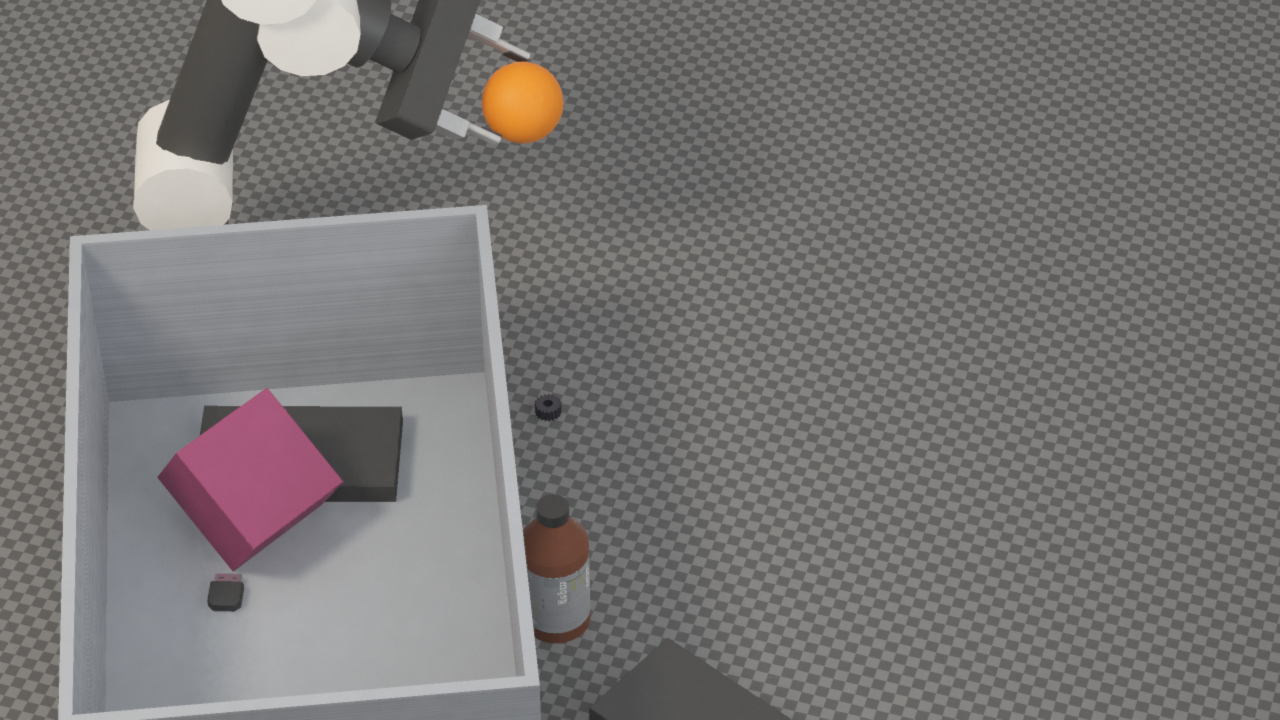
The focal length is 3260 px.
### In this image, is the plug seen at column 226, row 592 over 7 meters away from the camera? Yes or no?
No

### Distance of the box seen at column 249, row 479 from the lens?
Around 3.06 meters

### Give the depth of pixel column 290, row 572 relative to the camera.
Around 3.10 meters

